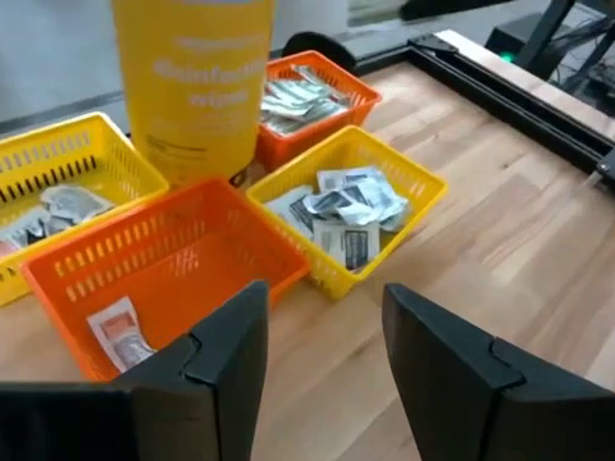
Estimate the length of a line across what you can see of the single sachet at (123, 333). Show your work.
Physical size: about 2.6 cm
Opposite edges: (102, 346), (137, 326)
Size in pixels = sqrt((137 - 102)^2 + (346 - 326)^2) = 40 px
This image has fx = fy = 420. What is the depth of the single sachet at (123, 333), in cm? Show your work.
Distance = focal length * physical size / size in pixels = 420 * 2.6 / 40 = 27.3 cm
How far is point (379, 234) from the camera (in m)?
0.359
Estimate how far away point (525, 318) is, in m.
0.363
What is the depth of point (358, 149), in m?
0.410
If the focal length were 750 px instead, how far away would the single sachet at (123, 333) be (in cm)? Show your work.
Distance = focal length * physical size / size in pixels = 750 * 2.6 / 40 = 48.8 cm
